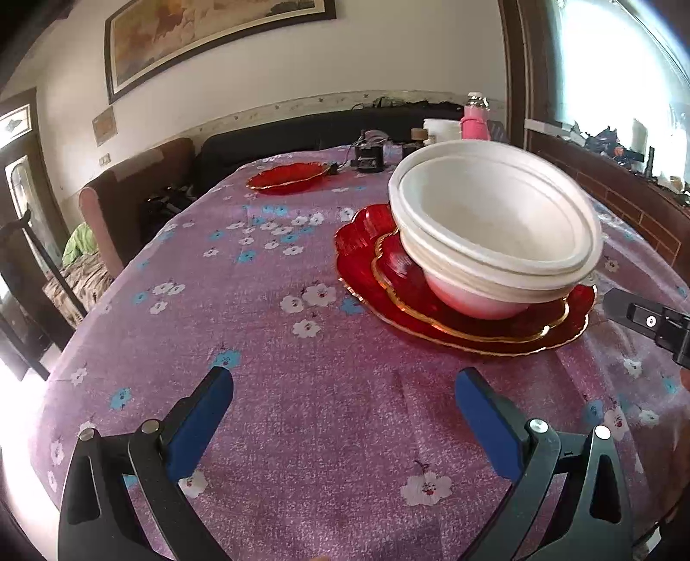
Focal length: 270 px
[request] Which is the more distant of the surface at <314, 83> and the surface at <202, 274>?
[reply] The surface at <314, 83>.
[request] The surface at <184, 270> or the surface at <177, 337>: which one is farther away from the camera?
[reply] The surface at <184, 270>.
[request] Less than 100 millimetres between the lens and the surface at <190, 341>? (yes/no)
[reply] No.
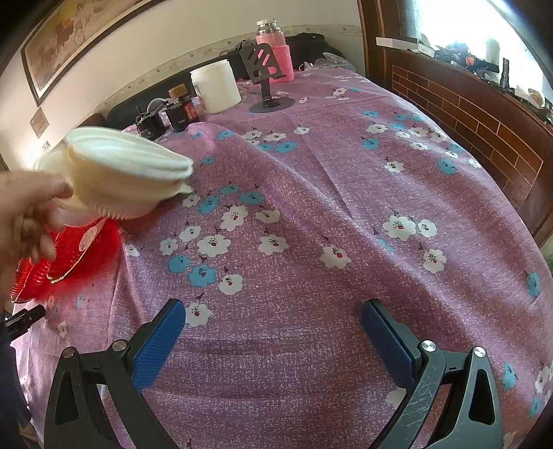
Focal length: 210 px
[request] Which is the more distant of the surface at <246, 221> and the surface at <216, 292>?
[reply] The surface at <246, 221>.
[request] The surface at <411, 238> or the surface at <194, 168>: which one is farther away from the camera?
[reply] The surface at <194, 168>.
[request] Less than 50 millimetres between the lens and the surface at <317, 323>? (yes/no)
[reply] No.
